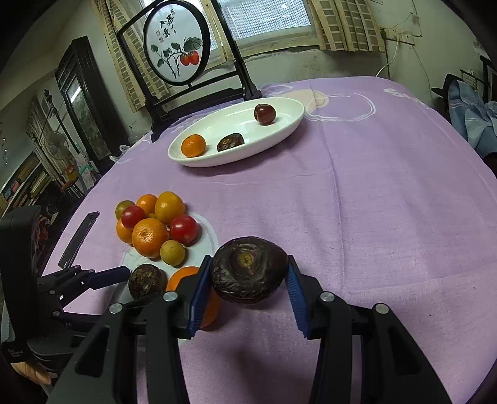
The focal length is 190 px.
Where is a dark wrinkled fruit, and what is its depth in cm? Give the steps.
Location: (249, 268)
Opposite edges: (213, 261), (282, 280)
Apparent size = √((282 − 213)² + (280 − 261)²) = 72 px
Real size ≈ 4.1 cm
Depth = focal length × real size ÷ apparent size = 190 × 4.1 ÷ 72 = 10.8 cm
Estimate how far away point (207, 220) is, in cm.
20.5
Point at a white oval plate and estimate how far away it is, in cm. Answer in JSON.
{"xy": [235, 118], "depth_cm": 38.6}
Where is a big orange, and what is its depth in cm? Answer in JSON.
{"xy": [211, 312], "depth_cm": 11.3}
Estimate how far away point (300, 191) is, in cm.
19.2
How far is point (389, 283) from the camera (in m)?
0.100
